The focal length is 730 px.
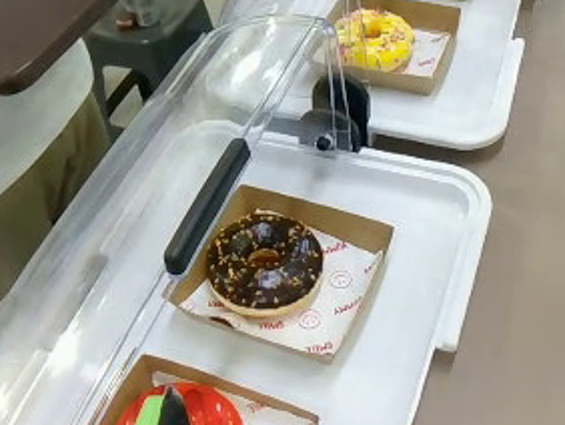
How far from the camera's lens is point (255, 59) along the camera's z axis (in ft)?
1.61

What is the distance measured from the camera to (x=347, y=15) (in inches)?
30.87

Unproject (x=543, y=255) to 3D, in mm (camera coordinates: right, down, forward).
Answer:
(219, 38, 583)

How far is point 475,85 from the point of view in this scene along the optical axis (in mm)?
719

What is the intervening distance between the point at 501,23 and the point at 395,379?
463mm

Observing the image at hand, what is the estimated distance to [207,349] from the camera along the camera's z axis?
1.794 feet

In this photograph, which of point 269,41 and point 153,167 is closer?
point 153,167

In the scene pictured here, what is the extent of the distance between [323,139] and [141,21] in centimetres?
125.3

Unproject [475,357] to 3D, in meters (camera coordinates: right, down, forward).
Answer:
(0.145, 0.111, 0.530)

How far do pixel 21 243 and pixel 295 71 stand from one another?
2.037ft

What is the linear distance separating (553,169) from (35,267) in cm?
46.5

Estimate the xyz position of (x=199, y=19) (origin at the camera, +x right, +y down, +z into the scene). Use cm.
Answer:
(-21.5, -49.0, 179.7)

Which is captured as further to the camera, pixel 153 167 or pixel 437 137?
pixel 437 137

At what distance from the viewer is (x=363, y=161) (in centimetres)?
64.2

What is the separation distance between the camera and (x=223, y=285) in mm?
554

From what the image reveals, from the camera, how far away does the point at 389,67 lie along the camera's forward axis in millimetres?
730

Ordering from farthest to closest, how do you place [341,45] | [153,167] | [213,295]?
[341,45], [213,295], [153,167]

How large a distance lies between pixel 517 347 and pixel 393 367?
0.10 metres

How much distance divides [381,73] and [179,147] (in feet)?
1.08

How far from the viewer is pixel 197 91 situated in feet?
1.57

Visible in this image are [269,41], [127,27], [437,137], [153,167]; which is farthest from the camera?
[127,27]

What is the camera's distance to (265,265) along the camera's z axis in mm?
564
